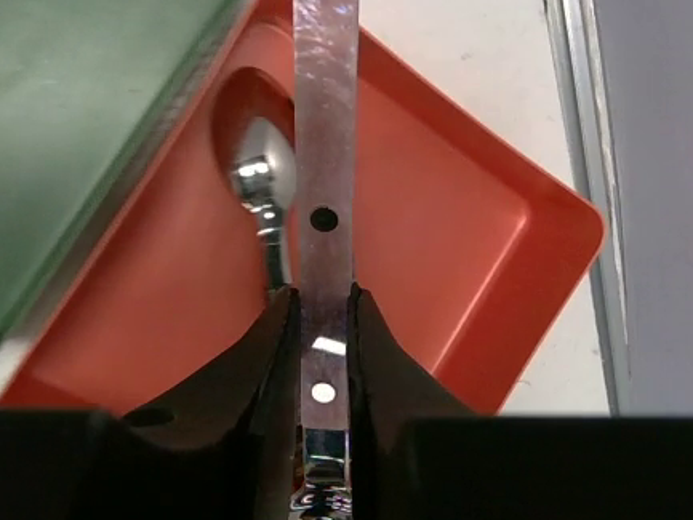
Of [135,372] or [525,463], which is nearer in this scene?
[525,463]

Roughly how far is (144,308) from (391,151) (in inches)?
5.37

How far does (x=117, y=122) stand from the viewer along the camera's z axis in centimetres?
26.4

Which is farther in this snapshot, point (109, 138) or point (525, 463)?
point (109, 138)

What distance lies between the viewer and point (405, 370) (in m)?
0.096

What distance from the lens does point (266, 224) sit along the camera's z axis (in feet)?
0.944

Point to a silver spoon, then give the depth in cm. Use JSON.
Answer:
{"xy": [263, 184], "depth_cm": 28.1}

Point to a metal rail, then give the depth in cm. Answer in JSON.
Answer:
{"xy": [568, 80], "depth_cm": 33.0}

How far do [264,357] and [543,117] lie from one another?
269mm

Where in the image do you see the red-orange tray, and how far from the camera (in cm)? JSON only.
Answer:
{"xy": [480, 224], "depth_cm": 32.6}

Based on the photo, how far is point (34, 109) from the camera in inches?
10.03

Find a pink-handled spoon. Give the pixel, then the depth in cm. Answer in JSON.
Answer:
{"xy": [324, 80], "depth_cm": 11.0}

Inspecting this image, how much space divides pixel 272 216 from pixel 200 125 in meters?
0.051

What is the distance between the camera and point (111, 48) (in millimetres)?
258

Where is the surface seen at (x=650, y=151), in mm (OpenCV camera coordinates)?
(171, -61, 346)

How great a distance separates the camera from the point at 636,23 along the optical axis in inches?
12.86

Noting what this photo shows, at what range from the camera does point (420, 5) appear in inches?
11.57

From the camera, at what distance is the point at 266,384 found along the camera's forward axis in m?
0.089

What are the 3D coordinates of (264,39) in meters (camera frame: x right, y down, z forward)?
(-0.036, -0.099, 0.276)

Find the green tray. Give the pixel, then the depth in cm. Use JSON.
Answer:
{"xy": [0, 80], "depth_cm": 25.0}

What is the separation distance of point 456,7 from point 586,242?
0.129 m
